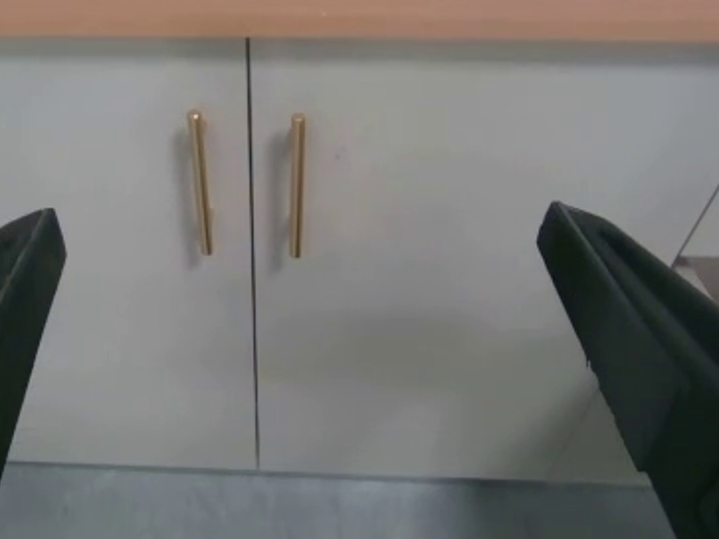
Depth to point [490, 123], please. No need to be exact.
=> Depth: 55 centimeters.
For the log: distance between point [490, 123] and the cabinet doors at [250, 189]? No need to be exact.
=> Roughly 21 centimeters.
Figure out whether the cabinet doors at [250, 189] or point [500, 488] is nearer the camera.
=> The cabinet doors at [250, 189], I think.
